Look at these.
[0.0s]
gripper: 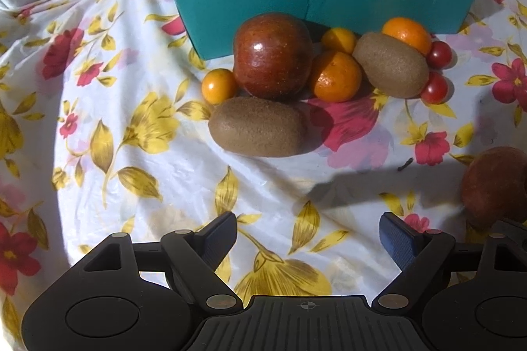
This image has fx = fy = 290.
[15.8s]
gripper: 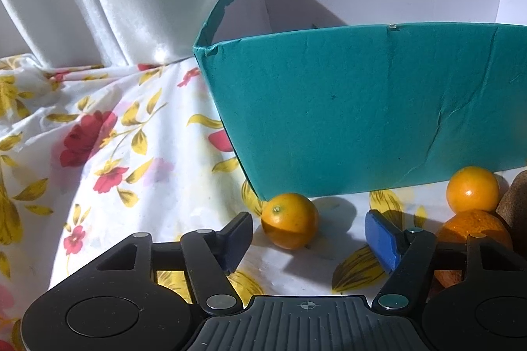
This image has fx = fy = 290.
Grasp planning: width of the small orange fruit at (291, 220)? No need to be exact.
3 cm
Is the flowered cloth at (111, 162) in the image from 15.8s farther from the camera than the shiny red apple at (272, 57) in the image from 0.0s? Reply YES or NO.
YES
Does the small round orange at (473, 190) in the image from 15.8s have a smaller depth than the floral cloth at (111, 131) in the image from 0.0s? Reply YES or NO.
YES
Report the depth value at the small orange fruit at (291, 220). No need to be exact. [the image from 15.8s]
14 cm
